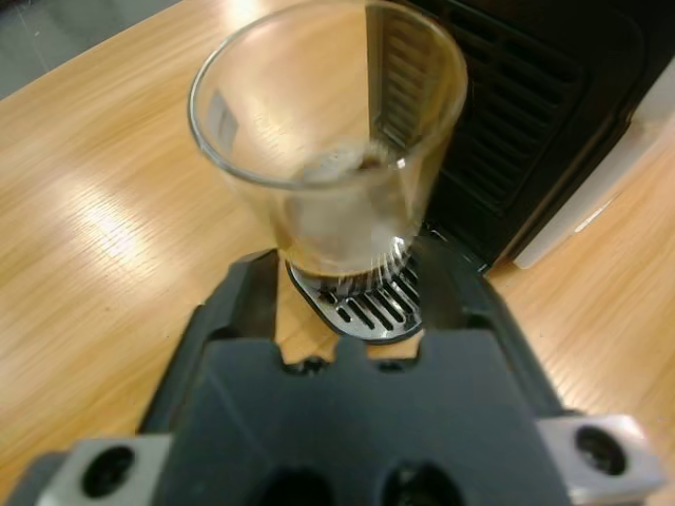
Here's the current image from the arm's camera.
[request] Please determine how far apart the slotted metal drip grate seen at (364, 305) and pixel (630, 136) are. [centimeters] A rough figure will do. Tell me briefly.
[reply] Estimated: 10 cm.
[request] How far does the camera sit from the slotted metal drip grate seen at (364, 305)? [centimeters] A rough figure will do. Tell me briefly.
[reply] I'd estimate 14 cm.
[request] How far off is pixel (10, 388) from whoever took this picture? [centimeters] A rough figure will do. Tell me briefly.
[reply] Around 16 cm.
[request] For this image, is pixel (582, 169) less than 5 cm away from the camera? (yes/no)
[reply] No
